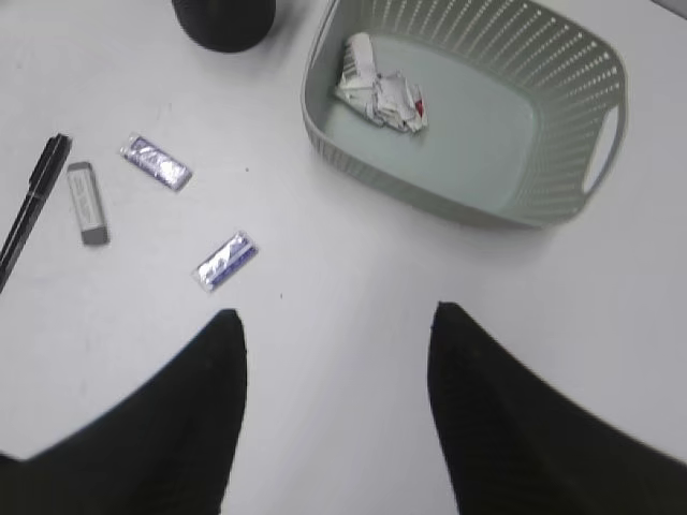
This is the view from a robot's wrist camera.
Operator: Suppose I mirror this picture across its horizontal axis. Would the black pen at (56, 152) then appear on the left or right?
1. right
2. left
Robot: 2
Operator: Which direction, right or left, do you sweep the black pen at (56, 152) to get it closer to the gripper, as the camera sees it?
1. left
2. right
Robot: 2
Operator: Is less or more of the basket at (523, 88) found on the photo's left half than on its right half?
1. more
2. less
Robot: 2
